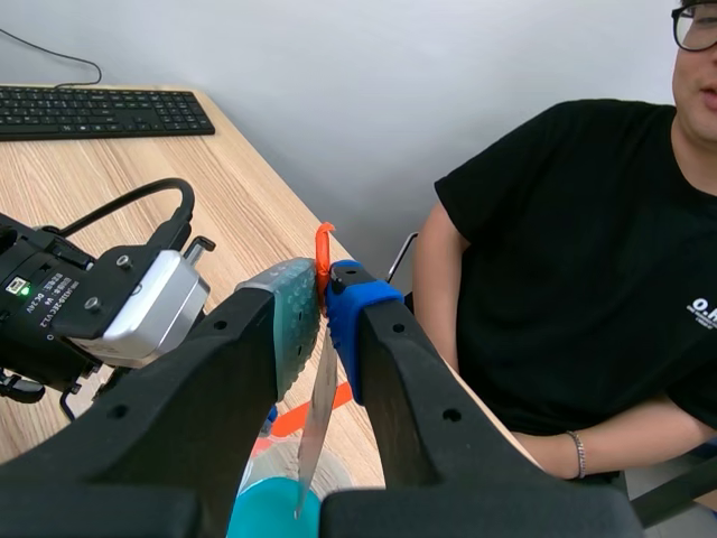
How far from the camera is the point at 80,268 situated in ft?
0.751

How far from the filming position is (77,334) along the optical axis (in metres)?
0.172

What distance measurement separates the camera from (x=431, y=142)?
33.94 inches

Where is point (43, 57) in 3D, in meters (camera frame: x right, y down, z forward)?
(-0.582, -0.377, 0.781)

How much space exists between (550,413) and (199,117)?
729 mm

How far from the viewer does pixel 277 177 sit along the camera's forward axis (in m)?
0.699

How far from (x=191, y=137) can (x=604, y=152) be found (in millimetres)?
608

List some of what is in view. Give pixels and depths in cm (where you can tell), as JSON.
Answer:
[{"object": "grey metal sheet", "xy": [319, 409]}, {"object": "person", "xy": [583, 290], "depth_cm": 59.4}, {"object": "keyboard", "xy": [102, 112], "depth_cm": 64.1}]

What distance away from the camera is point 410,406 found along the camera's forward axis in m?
0.068

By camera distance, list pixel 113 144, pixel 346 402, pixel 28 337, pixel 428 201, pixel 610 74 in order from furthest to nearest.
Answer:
pixel 428 201
pixel 610 74
pixel 113 144
pixel 346 402
pixel 28 337

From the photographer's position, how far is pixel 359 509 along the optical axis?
42mm

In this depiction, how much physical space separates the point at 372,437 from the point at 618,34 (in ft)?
2.477

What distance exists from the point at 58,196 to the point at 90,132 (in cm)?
13.8

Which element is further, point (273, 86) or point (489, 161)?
point (273, 86)

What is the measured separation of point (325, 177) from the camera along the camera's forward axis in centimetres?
91.9

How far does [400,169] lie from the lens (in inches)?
35.49

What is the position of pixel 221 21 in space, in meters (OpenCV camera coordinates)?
(-0.244, -0.415, 0.734)

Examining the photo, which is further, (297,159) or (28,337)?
(297,159)
